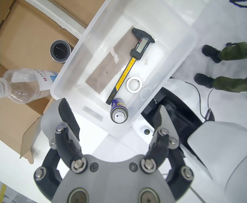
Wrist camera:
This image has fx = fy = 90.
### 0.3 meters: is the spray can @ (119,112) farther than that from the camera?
No

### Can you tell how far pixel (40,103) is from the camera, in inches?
10.6 inches

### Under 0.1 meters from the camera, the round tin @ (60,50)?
No

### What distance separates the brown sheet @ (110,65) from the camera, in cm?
27.9 centimeters

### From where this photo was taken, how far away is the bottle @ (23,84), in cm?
14.6 centimeters

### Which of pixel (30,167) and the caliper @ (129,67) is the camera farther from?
Pixel (30,167)

